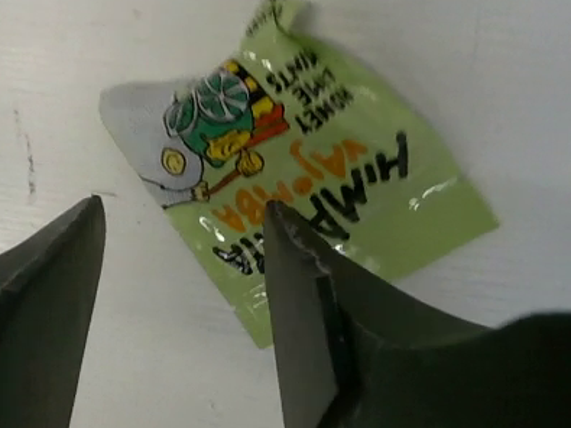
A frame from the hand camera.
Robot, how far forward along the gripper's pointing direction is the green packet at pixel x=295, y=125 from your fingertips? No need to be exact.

3 cm

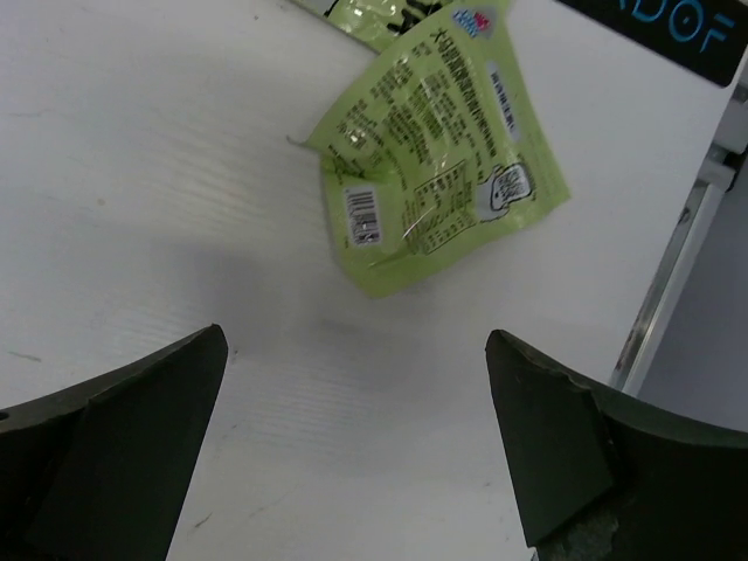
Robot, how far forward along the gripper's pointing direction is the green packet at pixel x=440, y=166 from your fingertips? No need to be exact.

6 cm

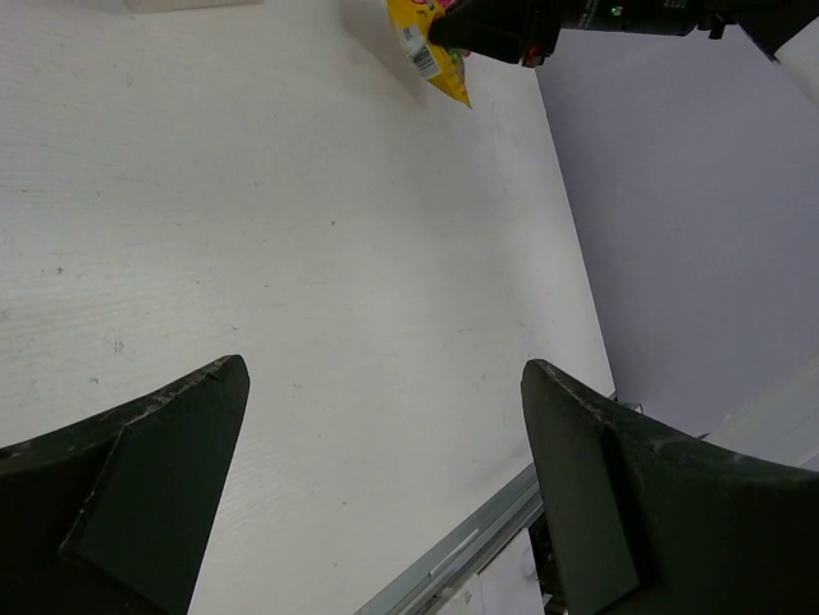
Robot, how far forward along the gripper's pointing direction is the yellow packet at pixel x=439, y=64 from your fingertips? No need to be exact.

37 cm

